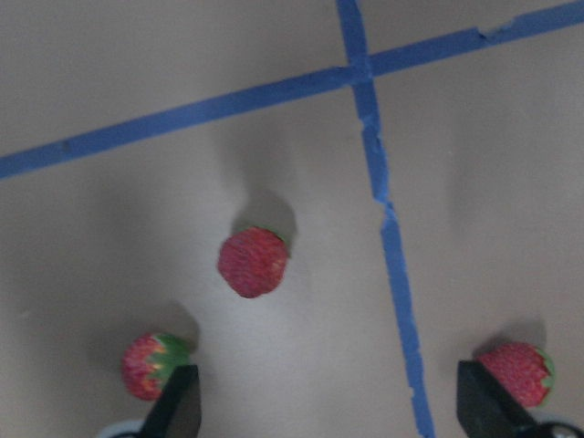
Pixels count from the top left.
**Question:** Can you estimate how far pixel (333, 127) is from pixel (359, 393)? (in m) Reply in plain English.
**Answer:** Taking depth into account, pixel (359, 393) and pixel (333, 127) are 0.14 m apart.

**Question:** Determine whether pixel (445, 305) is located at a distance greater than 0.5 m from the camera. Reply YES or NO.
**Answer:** NO.

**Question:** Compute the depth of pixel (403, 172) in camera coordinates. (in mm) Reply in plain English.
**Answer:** The distance between the lens and pixel (403, 172) is 200 mm.

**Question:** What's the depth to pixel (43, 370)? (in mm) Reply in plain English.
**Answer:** Pixel (43, 370) is at a depth of 221 mm.

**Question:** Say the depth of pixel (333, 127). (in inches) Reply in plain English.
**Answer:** Looking through the camera, pixel (333, 127) is about 8 in away.

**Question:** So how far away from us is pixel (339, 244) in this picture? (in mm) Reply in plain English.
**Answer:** The camera sees pixel (339, 244) at a depth of 208 mm.

